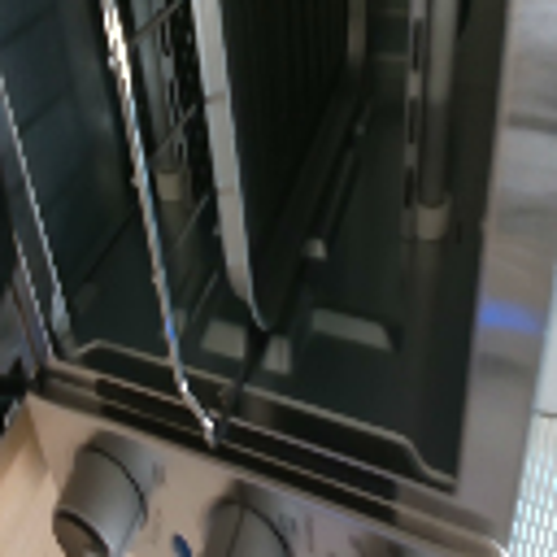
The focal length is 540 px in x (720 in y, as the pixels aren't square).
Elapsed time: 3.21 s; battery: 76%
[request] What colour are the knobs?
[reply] The knobs are grey.
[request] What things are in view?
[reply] An open oven with a wire rack, a dark ridged tray and control knobs is in view.
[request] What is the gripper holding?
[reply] No gripper fingers can be seen, and nothing appears to be held.
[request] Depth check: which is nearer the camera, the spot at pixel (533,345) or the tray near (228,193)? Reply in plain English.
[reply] The nearer one is the spot at pixel (533,345).
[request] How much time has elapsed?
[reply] The elapsed time is 3.21 s.
